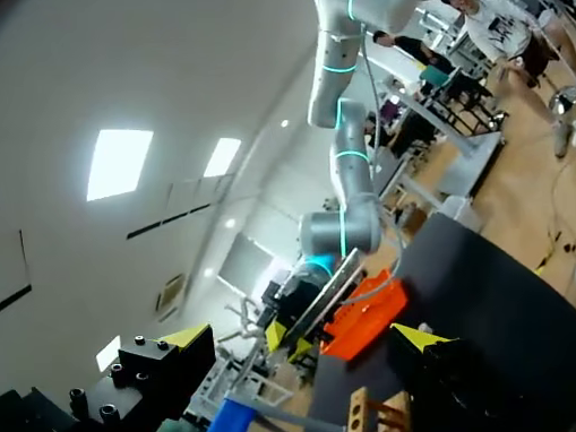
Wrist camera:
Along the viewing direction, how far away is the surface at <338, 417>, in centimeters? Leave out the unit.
42
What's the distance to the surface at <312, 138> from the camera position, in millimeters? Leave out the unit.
5145
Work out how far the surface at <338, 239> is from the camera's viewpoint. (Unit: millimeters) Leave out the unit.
478
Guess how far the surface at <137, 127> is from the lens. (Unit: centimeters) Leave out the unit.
160
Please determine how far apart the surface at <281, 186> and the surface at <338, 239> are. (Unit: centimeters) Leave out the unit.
511
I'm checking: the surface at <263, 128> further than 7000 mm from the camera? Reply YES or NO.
NO
